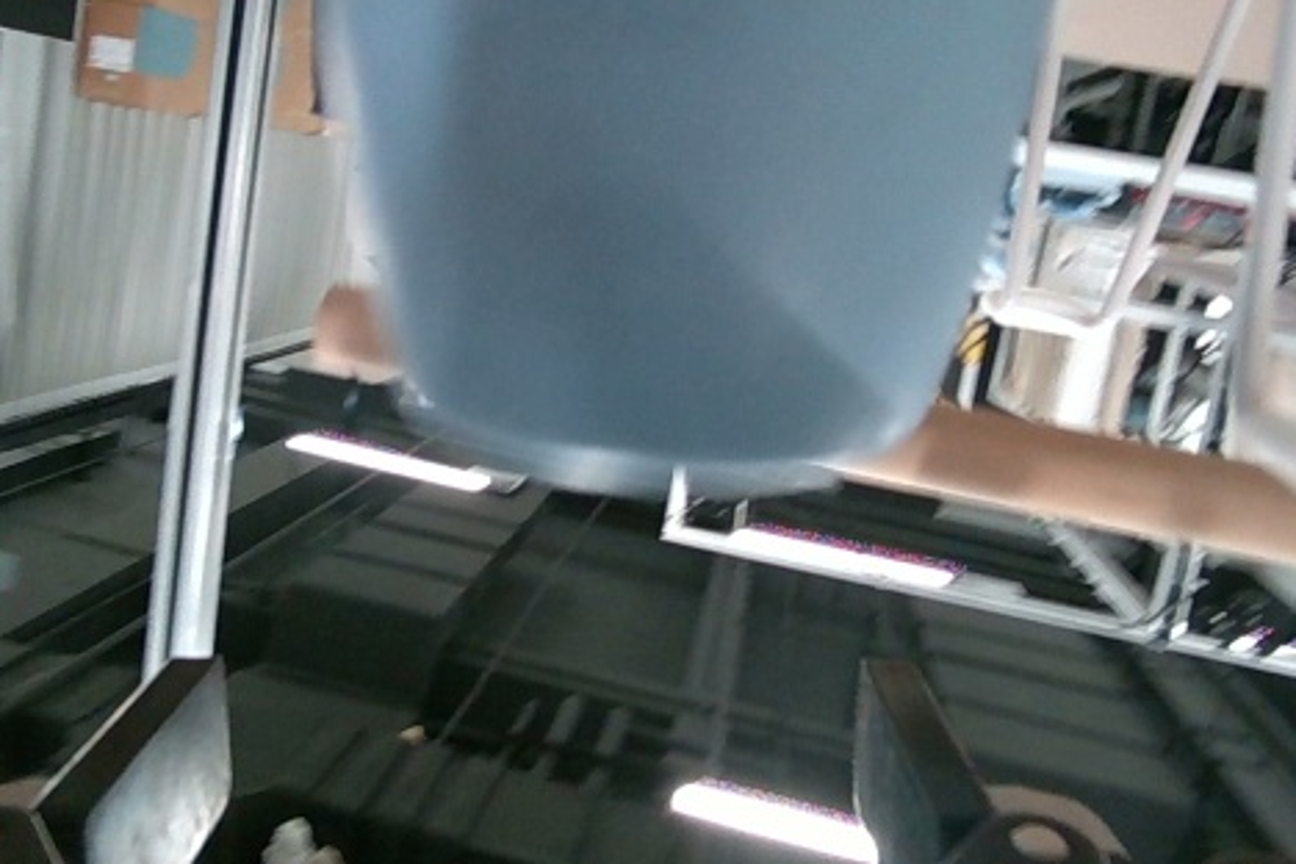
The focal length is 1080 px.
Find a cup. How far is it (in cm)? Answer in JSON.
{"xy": [696, 59], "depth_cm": 10.7}
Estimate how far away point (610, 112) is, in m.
0.108
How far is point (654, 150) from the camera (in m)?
0.108
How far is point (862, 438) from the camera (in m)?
0.120
